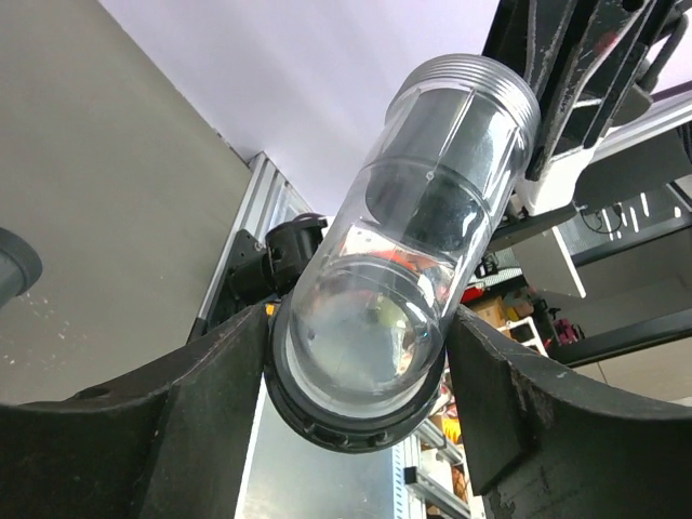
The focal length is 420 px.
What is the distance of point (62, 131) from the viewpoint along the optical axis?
0.435 metres

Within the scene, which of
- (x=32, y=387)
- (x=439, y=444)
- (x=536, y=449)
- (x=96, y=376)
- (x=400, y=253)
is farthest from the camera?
(x=439, y=444)

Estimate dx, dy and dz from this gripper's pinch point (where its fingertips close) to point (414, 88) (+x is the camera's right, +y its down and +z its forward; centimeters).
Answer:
(2.3, -8.4, 0.9)

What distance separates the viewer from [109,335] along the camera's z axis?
1.299ft

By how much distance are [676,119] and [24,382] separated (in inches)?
37.31

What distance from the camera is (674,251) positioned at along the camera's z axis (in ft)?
14.259

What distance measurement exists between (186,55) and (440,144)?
63.6 centimetres

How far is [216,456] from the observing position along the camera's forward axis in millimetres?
99

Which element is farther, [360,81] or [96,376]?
[360,81]

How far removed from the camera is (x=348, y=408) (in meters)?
0.127

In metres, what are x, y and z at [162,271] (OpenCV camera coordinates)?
(-0.216, 0.013, 0.481)

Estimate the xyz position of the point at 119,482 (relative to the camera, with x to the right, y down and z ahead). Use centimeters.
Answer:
(-3.4, 3.3, 6.2)

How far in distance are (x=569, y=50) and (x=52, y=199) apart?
1.439 feet

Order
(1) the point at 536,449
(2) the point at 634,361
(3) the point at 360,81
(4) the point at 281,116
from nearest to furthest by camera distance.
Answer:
1. (1) the point at 536,449
2. (3) the point at 360,81
3. (4) the point at 281,116
4. (2) the point at 634,361

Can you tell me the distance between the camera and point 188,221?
551 mm

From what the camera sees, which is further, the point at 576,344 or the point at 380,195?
the point at 576,344

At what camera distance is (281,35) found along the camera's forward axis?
0.619m

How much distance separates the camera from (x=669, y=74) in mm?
661

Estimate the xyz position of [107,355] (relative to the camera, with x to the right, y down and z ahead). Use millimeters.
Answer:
(-226, 88, 388)

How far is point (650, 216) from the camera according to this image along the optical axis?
4.344 meters

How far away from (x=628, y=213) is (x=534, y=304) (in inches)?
67.10

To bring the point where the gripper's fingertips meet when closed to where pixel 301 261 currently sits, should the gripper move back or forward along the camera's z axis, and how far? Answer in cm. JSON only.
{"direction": "forward", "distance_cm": 34.0}

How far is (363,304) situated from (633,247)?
200.83 inches

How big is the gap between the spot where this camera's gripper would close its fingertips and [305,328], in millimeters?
27

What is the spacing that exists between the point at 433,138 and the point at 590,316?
5.634m

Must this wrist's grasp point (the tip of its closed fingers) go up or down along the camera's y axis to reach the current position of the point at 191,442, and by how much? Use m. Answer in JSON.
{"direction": "down", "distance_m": 0.018}

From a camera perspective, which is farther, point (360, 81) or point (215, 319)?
point (360, 81)
